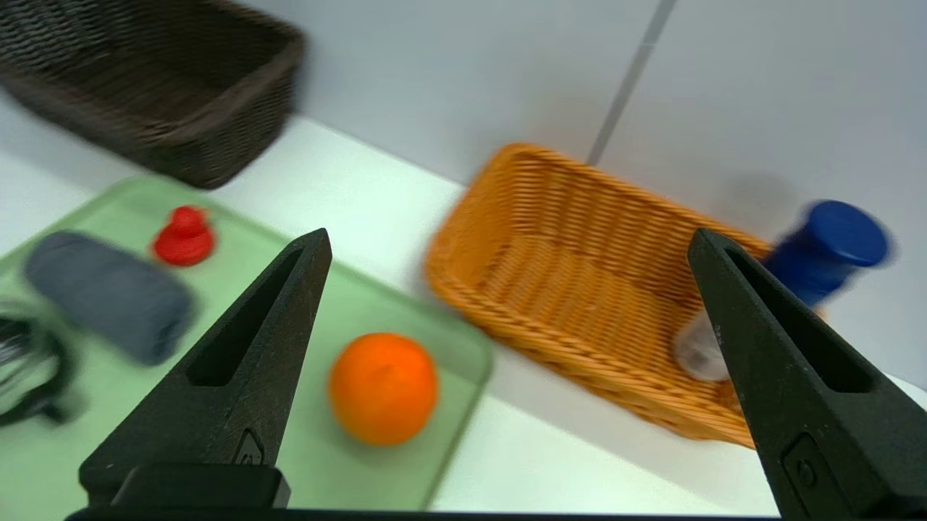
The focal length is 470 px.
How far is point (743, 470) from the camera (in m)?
0.37
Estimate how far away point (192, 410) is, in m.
0.07
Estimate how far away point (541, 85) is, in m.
0.40
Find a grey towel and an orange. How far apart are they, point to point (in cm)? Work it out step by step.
Grey towel: at (111, 290), depth: about 31.5 cm
Orange: at (384, 375), depth: about 28.9 cm
Offset across the image: about 19.7 cm
Depth offset = 31.5 - 28.9 = 2.6 cm
Distance = sqrt(offset across the image^2 + depth offset^2) = sqrt(19.7^2 + 2.6^2) = 19.9 cm
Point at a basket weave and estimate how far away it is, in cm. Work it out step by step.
Location: (555, 263)
Edges: (576, 381), (657, 196)
Size in pixels = sqrt((657 - 576)^2 + (381 - 196)^2) = 202 px
True size: about 17.9 cm
Depth = focal length * true size / size in pixels = 470 * 17.9 / 202 = 41.6 cm
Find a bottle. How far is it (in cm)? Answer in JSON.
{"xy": [838, 243], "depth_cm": 26.0}
